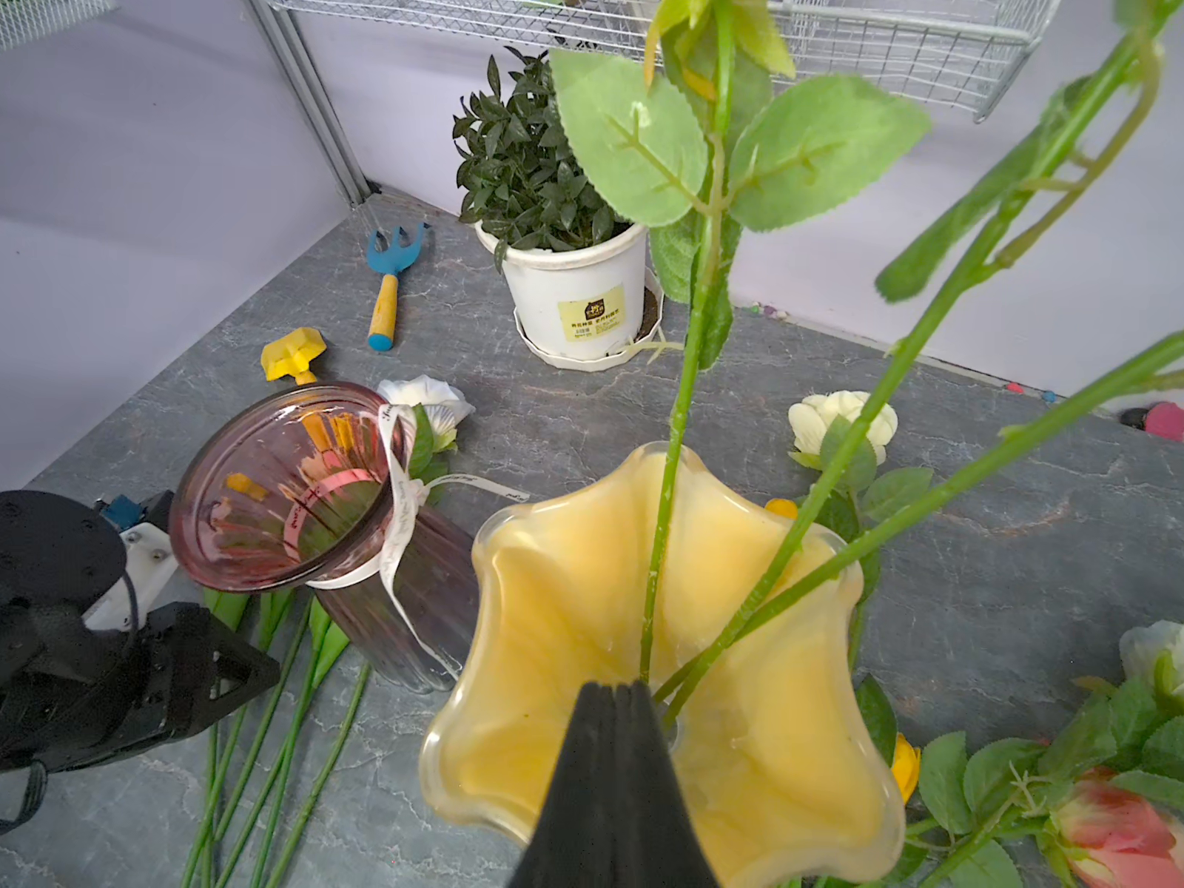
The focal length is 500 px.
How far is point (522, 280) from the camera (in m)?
0.443
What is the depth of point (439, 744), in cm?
14.9
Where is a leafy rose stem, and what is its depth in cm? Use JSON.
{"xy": [713, 211], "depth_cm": 14.0}
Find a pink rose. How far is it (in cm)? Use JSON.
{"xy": [1128, 846], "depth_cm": 25.9}
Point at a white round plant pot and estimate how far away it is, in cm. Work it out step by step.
Pixel: (580, 297)
Opposite edges: (515, 312), (644, 286)
Span in pixels = √((644 − 515)² + (312 − 286)²) = 132 px
Real span ≈ 12.7 cm
Distance from the camera = focal length × real span / span in pixels = 500 × 12.7 / 132 = 48.1 cm
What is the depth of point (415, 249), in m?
0.635
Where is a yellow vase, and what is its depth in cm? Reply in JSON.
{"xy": [792, 797], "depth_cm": 16.1}
